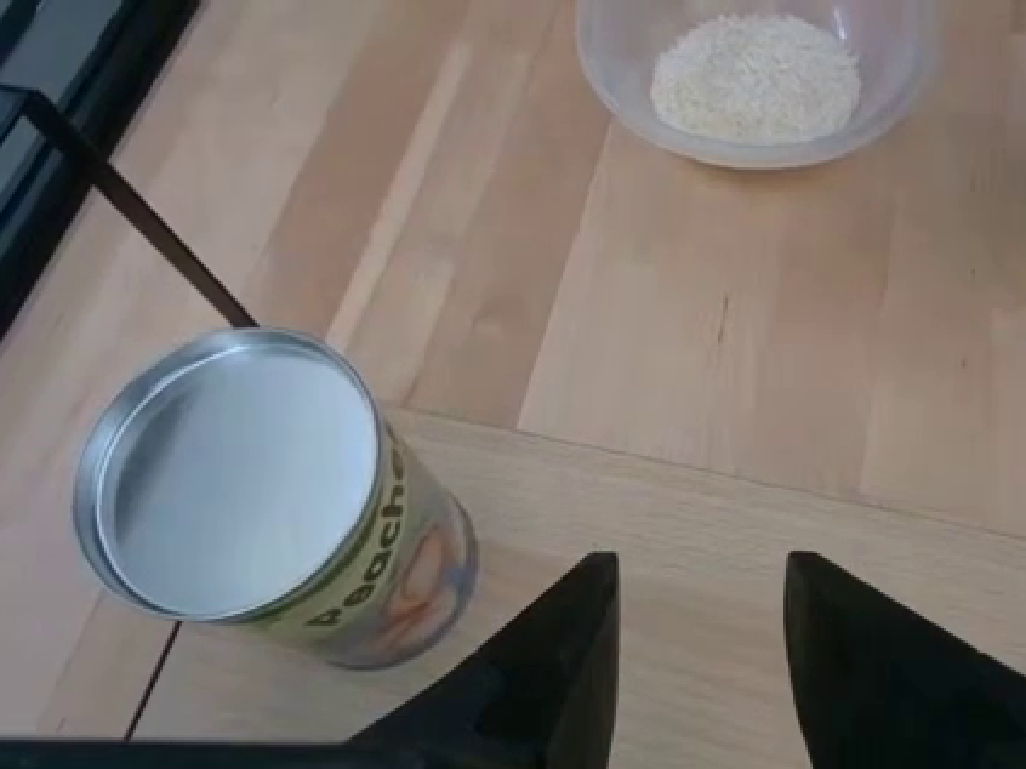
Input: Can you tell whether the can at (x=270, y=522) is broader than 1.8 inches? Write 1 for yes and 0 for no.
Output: 1
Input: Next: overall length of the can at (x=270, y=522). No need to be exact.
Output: around 4 inches
